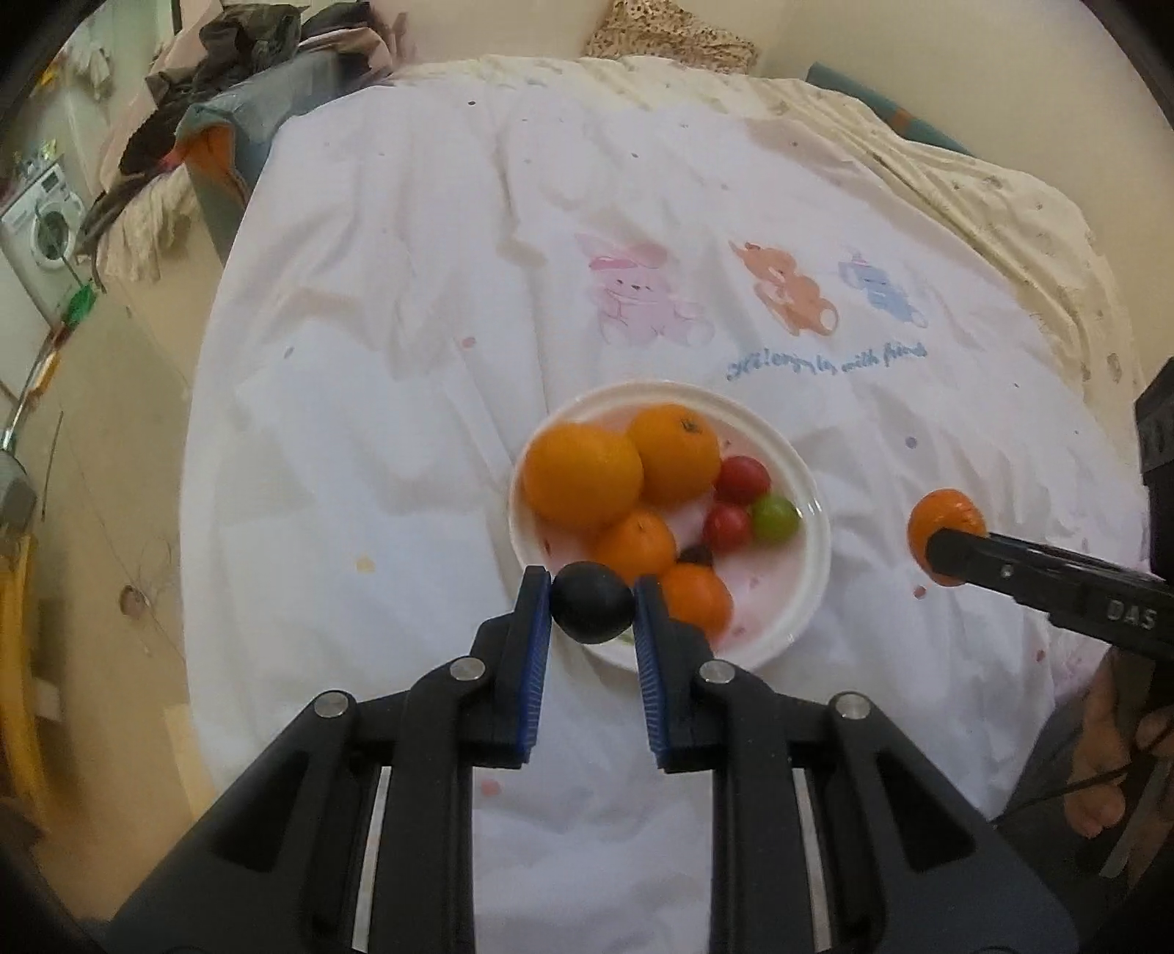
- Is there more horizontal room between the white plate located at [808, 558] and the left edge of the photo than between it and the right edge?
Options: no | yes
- yes
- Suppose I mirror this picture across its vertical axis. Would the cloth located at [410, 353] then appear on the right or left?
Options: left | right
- right
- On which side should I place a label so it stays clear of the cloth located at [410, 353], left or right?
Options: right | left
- right
